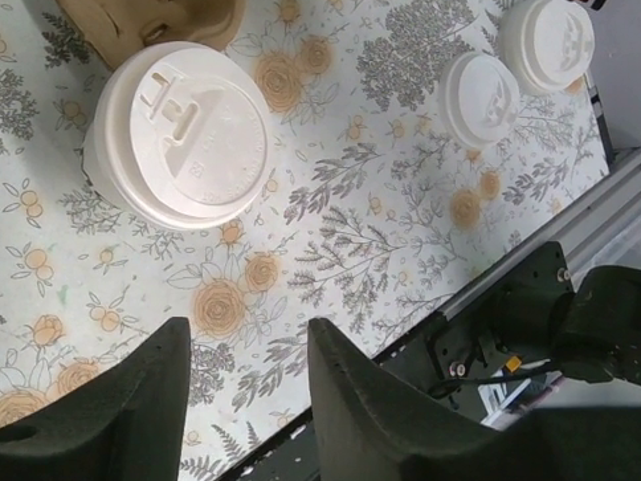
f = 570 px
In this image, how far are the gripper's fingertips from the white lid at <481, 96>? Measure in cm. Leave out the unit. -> 44.2
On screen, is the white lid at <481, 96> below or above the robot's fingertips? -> above
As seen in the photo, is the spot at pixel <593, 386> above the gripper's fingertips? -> no
